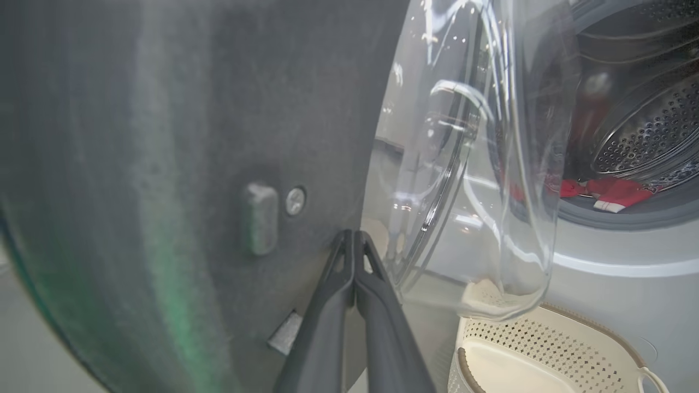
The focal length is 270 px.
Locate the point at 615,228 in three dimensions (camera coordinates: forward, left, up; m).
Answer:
(0.400, -0.407, -0.030)

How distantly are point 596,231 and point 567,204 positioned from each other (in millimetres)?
60

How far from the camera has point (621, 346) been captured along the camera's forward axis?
424 mm

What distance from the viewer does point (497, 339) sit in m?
0.550

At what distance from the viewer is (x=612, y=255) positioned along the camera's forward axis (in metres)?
0.416

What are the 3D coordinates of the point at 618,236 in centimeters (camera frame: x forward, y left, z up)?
(40.2, -41.4, -4.2)

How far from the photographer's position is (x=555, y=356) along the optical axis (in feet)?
1.671

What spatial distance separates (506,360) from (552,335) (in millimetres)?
103

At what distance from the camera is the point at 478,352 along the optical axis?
1.784 ft

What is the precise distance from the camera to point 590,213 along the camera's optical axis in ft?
1.357

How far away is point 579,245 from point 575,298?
0.103 meters

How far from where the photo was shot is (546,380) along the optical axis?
1.666 ft

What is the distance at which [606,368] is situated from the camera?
443mm
